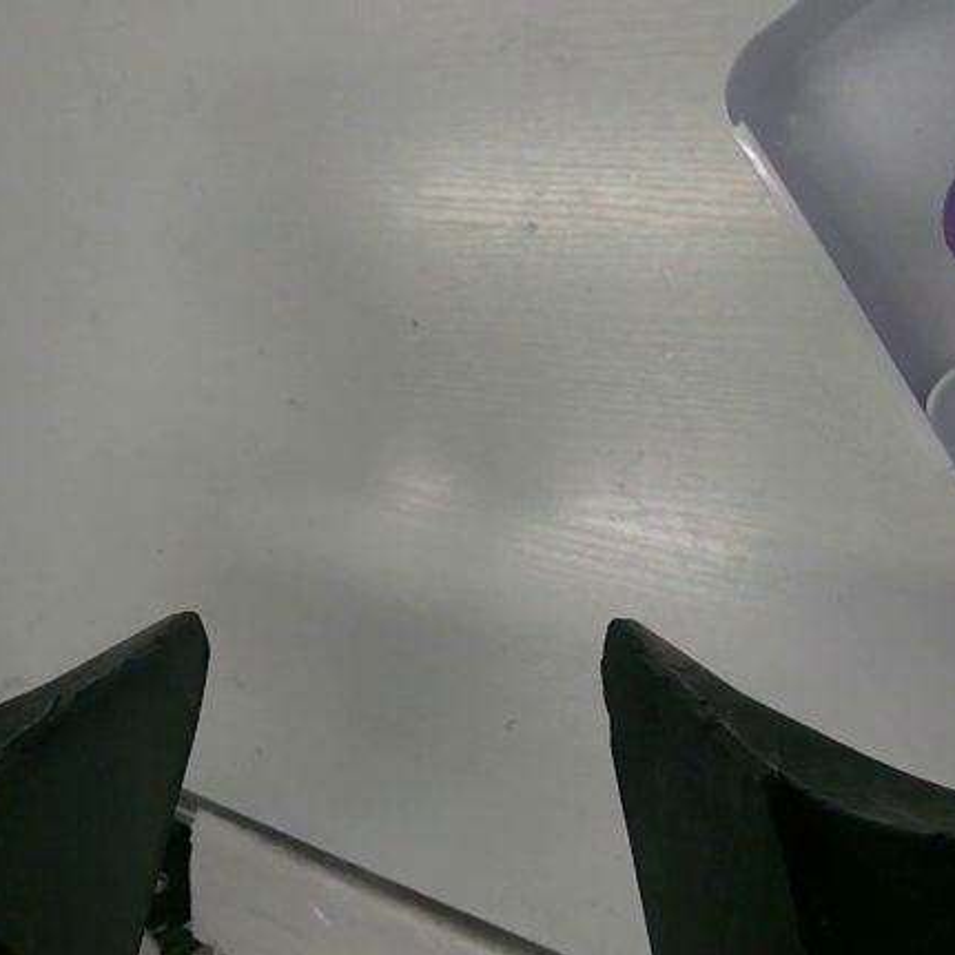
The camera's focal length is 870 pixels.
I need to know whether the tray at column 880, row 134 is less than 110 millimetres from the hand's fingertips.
No
